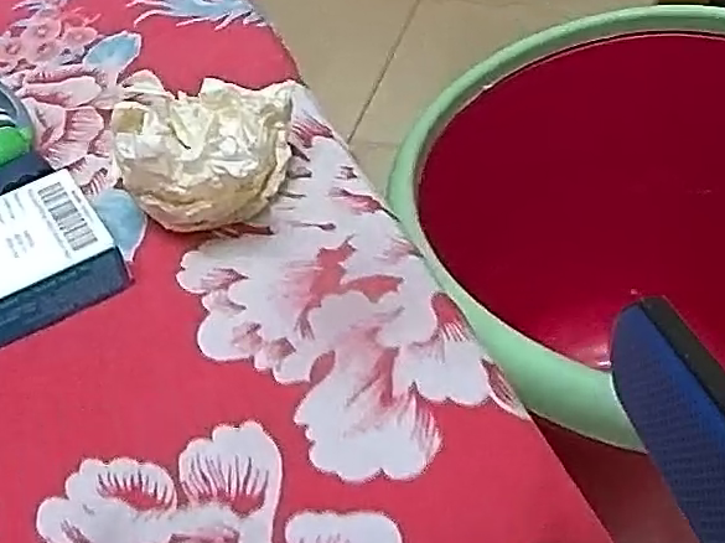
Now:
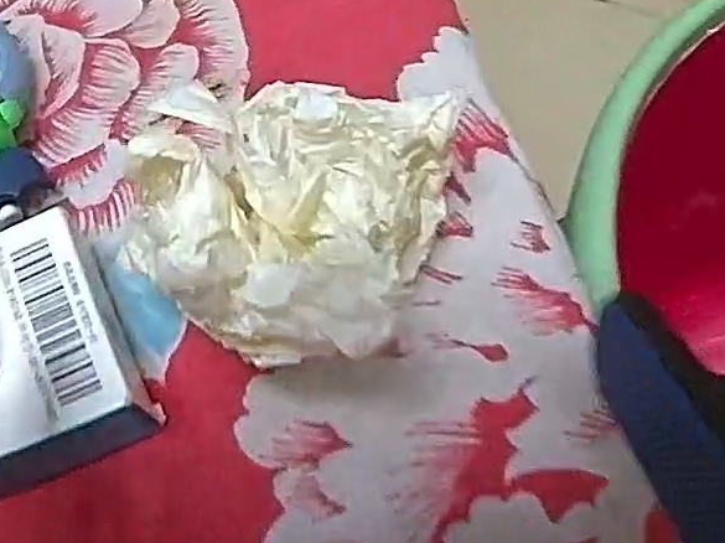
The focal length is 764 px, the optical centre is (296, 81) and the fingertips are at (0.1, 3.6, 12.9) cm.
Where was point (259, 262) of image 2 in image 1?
[186, 153]
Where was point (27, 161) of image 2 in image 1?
[39, 160]
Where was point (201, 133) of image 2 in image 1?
[151, 101]
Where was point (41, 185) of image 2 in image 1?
[50, 168]
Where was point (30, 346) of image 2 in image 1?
[53, 228]
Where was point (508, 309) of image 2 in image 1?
[335, 206]
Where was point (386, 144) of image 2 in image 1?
[251, 107]
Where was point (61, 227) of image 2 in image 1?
[68, 177]
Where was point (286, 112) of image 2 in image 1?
[196, 94]
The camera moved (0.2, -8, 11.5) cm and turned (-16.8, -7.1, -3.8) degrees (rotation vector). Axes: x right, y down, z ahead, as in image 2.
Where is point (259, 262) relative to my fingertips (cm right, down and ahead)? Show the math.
In image 1: (186, 153)
Lens distortion: small
With the camera's turn undone = (186, 153) rotated by (16.8, 7.1, 3.8) degrees = (284, -77)
Disparity in y = -77 − 262 = -339 px
Pixels from centre = -77 − 81 = -158 px
Depth = (focal length × move down − pixels from centre × move ahead) / disparity = (764 × (-8) − (-158) × 11.5) / (-339) = (-6112 − (-1817)) / (-339) = -4295 / (-339) = 12.7 cm
Right of the camera = (x − centre x) × depth / focal length = (259 − 296) × 12.7 / 764 = -0.6 cm
Down from the camera = (y − centre y) × depth / focal length = (262 − 81) × 12.7 / 764 = 3.0 cm
Offset = (right, down, depth) − fingertips = (-0.6, 3.0, 12.7) − (0.1, 3.6, 12.9) = (-0.7, -0.6, -0.2) cm
Between the fingers? yes
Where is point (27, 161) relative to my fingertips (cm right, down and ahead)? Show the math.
In image 1: (39, 160)
Lens distortion: small
With the camera's turn undone = (39, 160) rotated by (16.8, 7.1, 3.8) degrees = (141, -79)
Disparity in y = -79 − 161 = -240 px
Pixels from centre = -79 − 81 = -160 px
Depth = (focal length × move down − pixels from centre × move ahead) / disparity = (764 × (-8) − (-160) × 11.5) / (-240) = (-6112 − (-1840)) / (-240) = -4272 / (-240) = 17.8 cm
Right of the camera ≈ -6.6 cm
Down from the camera ≈ 2.0 cm
Offset = (right, down, depth) − fingertips = (-6.6, 2.0, 17.8) − (0.1, 3.6, 12.9) = (-6.7, -1.6, 4.9) cm
Between the fingers? no
